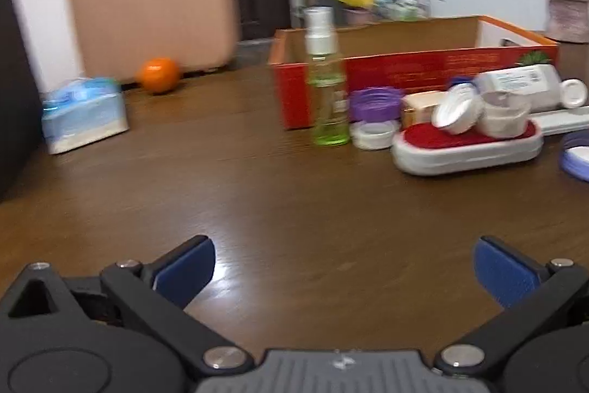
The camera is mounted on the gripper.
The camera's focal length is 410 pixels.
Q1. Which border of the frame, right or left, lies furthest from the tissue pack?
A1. Right.

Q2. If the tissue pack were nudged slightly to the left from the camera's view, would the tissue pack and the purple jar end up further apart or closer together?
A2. Further apart.

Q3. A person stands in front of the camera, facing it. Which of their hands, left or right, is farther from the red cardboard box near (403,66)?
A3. Right.

